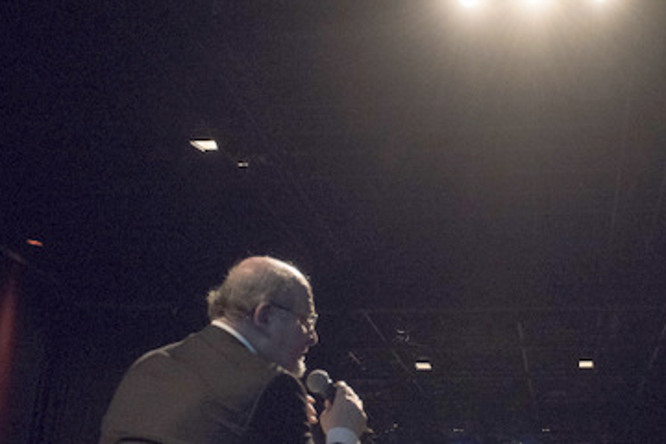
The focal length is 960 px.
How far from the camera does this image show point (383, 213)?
270 inches

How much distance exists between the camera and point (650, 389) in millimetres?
10342

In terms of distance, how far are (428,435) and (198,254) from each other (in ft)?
14.6

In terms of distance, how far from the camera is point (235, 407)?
160 centimetres

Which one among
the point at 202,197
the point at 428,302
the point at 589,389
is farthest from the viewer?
the point at 589,389

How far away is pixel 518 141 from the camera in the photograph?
18.5 feet

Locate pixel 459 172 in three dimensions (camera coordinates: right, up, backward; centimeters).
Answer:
(82, 32, -611)

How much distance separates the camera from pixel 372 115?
17.9ft

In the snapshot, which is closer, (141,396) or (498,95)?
(141,396)

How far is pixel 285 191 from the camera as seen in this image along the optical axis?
21.5 feet

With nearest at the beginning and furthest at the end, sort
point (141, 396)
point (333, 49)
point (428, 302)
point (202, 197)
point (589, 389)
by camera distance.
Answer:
point (141, 396) → point (333, 49) → point (202, 197) → point (428, 302) → point (589, 389)

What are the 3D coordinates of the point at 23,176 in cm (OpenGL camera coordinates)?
(-194, 29, -656)

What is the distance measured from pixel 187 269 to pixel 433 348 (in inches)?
109

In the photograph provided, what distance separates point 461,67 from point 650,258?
3222 mm

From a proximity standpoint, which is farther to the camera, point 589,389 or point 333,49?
point 589,389

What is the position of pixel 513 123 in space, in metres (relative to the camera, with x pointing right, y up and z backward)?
(1.04, 0.57, -5.43)

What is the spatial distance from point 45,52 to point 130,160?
1294 mm

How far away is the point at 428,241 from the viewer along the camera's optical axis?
7.41 m

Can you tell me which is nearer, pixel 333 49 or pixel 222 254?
pixel 333 49

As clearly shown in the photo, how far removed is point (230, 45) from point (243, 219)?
2.45 metres

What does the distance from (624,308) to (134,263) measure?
4.08 m

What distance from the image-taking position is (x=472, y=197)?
6.47 meters

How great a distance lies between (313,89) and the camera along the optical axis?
5207mm
